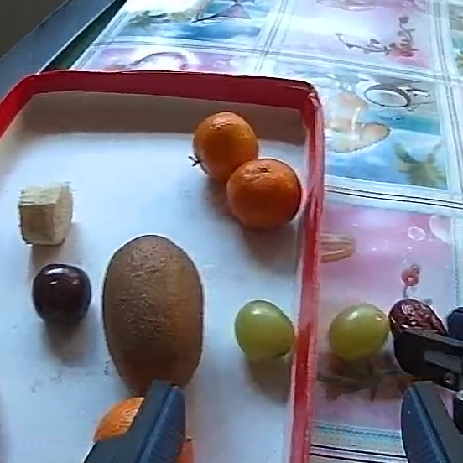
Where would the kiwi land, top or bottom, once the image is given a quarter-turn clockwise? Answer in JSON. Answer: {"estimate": "top"}
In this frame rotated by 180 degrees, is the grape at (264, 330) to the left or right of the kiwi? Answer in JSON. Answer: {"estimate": "left"}
